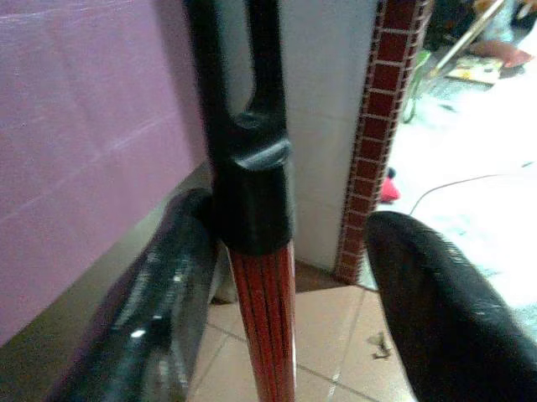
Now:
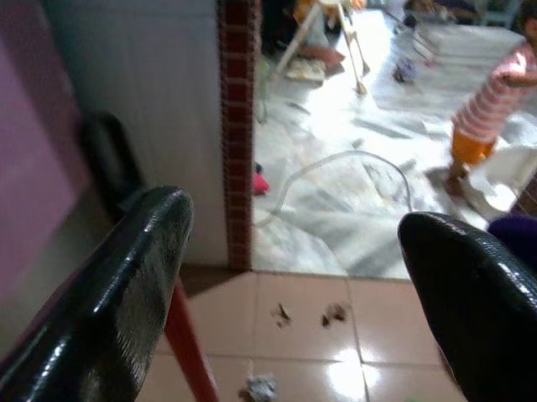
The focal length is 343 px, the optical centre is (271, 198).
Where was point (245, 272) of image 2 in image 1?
[351, 285]
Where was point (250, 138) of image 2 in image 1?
[389, 137]
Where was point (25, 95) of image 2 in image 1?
[164, 57]
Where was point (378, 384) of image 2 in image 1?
out of view
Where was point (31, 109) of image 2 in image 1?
[167, 72]
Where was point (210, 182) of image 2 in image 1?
[332, 178]
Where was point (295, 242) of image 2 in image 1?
hidden
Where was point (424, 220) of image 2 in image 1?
on the gripper
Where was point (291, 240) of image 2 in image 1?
hidden
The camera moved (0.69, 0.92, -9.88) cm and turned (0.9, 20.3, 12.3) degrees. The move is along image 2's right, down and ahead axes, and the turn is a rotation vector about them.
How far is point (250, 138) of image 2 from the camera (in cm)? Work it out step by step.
In image 1: (389, 137)
Lens distortion: small
Corrected for the turn = (389, 137) rotated by (-0.9, -20.3, -12.3) degrees = (250, 136)
Disparity in y = 136 − 138 = -2 px, too small to triangulate
Depth ≈ 81.5 cm
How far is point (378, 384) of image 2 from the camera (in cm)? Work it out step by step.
In image 1: out of view, so can't triangulate
Depth ≈ 87.3 cm
